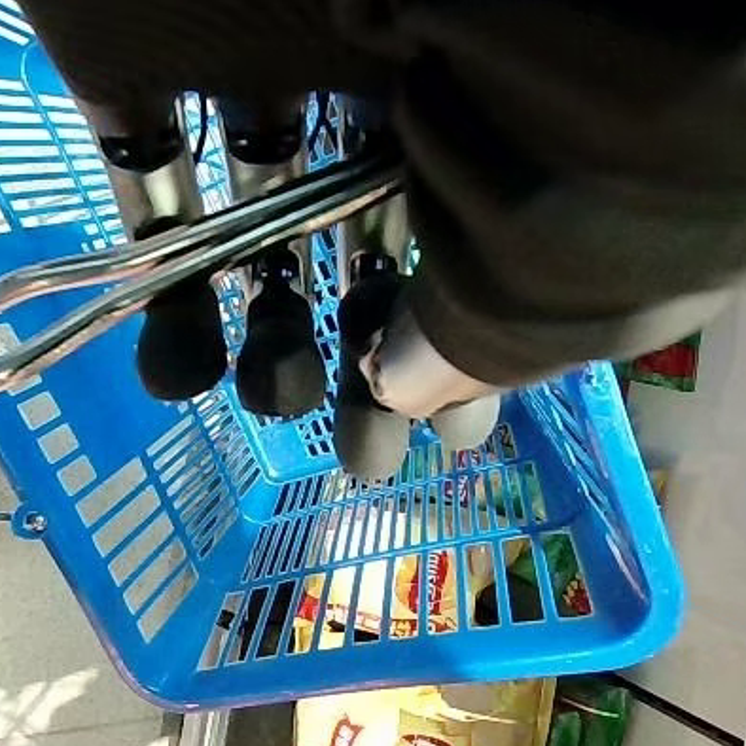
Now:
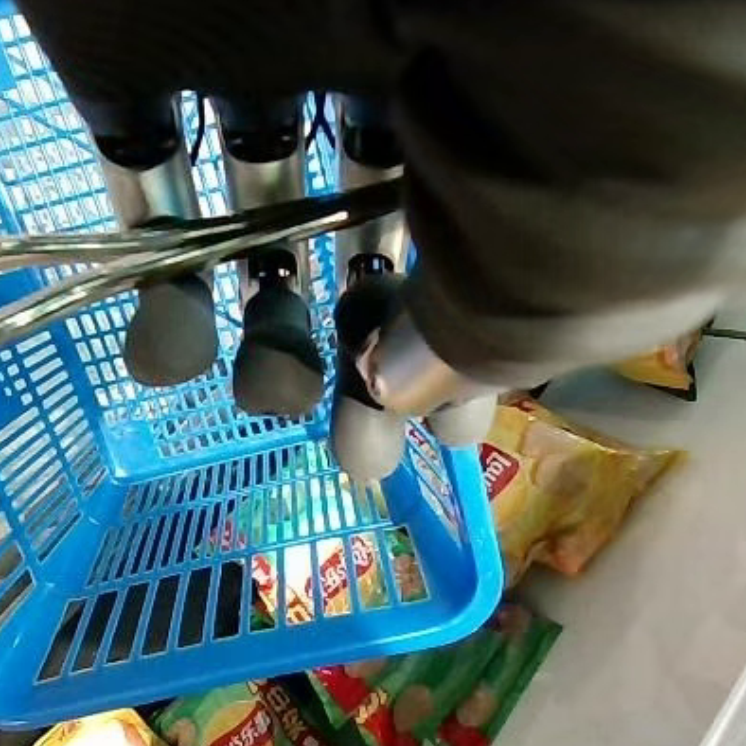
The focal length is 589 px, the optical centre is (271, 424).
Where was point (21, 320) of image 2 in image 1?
moved
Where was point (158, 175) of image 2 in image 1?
on the gripper
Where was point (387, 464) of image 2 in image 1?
moved
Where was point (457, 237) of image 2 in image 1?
on the gripper
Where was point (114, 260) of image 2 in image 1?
moved
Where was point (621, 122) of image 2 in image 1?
on the gripper
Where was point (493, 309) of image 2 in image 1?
on the gripper
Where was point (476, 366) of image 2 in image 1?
on the gripper
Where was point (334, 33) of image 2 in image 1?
on the gripper
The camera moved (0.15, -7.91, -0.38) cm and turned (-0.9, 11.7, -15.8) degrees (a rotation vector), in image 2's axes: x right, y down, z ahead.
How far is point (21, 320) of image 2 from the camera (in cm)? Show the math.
Same point in image 1: it moved, so can't triangulate
Depth ≈ 10.8 cm
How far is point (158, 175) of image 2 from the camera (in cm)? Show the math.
Same point in image 1: it moves with the camera, so can't triangulate
Depth ≈ 10.8 cm
